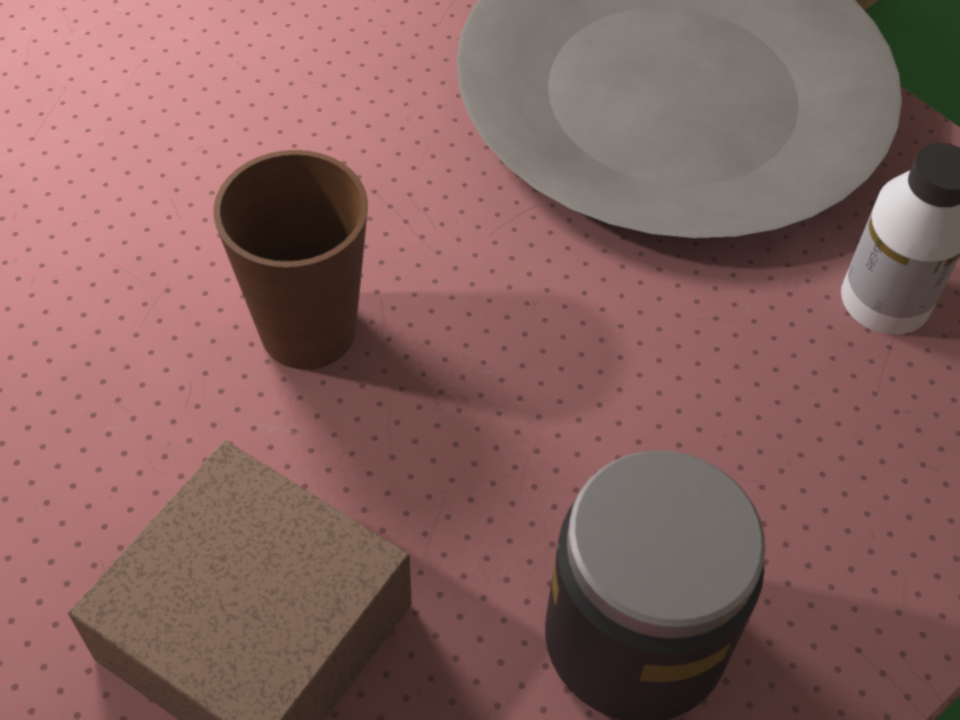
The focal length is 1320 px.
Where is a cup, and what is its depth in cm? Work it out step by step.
Position in the image: (296, 226)
Edge pixels: (268, 153), (347, 350)
Size in pixels = √((347 - 268)² + (350 - 153)²) = 212 px
True size ≈ 11.0 cm
Distance from the camera = focal length · true size / size in pixels = 1320 · 11.0 / 212 = 68.5 cm
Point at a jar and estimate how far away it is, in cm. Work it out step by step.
Position in the image: (653, 584)
Edge pixels: (553, 569), (756, 603)
Size in pixels = √((756 - 553)² + (603 - 569)²) = 206 px
True size ≈ 8.1 cm
Distance from the camera = focal length · true size / size in pixels = 1320 · 8.1 / 206 = 51.9 cm
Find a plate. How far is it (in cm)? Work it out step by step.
Position in the image: (683, 106)
Edge pixels: (470, 119), (898, 119)
Size in pixels = 898 - 470 = 428 px
True size ≈ 24.6 cm
Distance from the camera = focal length · true size / size in pixels = 1320 · 24.6 / 428 = 75.9 cm
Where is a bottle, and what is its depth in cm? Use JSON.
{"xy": [908, 245], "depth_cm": 64.7}
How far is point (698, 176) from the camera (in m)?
0.758
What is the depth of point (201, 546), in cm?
56.4
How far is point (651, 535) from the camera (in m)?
0.515
